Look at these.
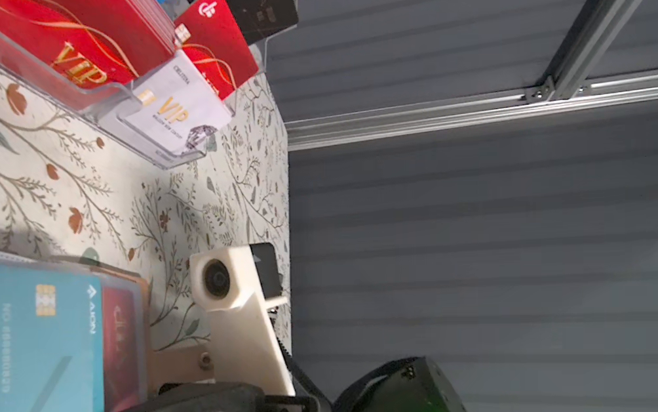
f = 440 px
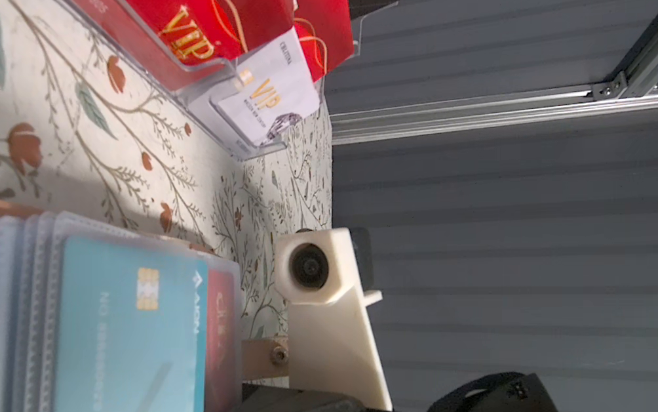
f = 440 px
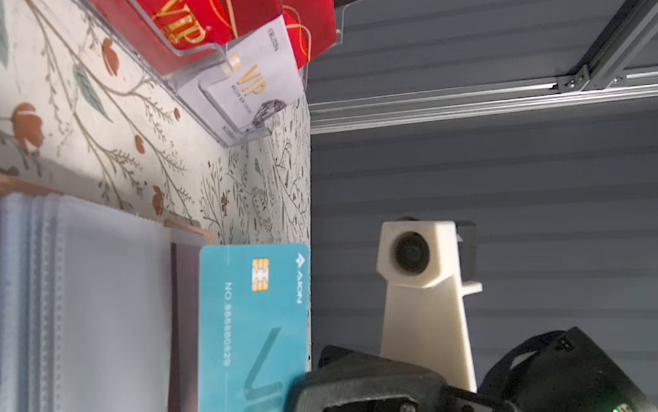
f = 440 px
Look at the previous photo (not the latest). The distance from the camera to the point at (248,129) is 250 mm.
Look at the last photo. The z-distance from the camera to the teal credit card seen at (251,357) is 154 mm.
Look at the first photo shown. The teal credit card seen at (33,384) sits 128 mm from the camera.
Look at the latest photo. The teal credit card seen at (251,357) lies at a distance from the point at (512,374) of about 204 mm.
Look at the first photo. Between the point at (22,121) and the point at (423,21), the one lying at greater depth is the point at (423,21).
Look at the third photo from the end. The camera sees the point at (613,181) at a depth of 826 mm.
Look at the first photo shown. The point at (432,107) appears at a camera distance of 867 mm.
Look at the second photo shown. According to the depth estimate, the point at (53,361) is 85 mm from the camera.
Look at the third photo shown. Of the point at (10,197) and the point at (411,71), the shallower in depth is the point at (10,197).
